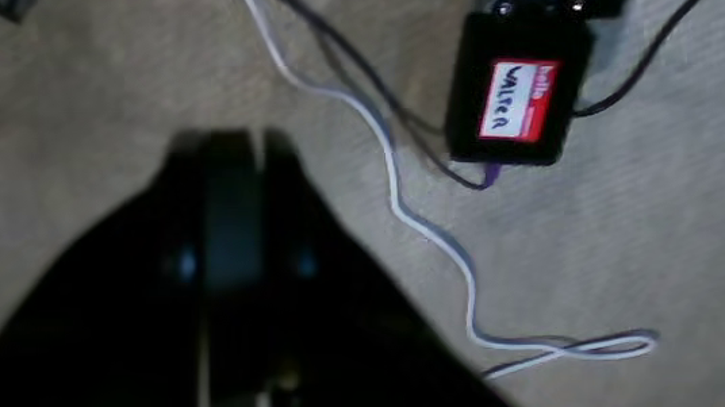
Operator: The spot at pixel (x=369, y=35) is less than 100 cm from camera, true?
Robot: Yes
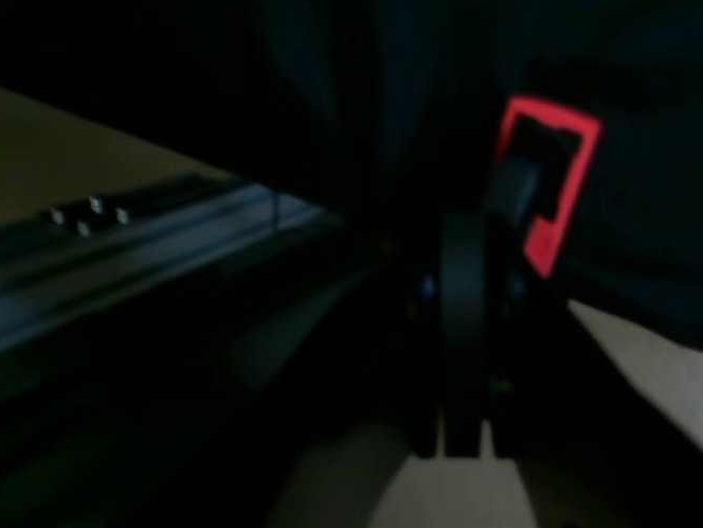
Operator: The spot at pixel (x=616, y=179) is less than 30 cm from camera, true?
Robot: Yes
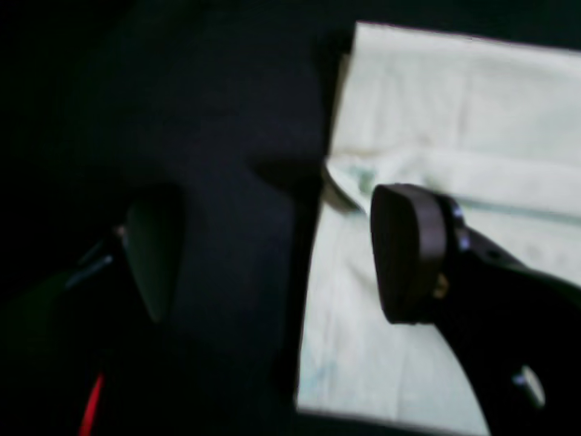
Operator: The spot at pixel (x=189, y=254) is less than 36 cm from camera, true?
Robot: Yes
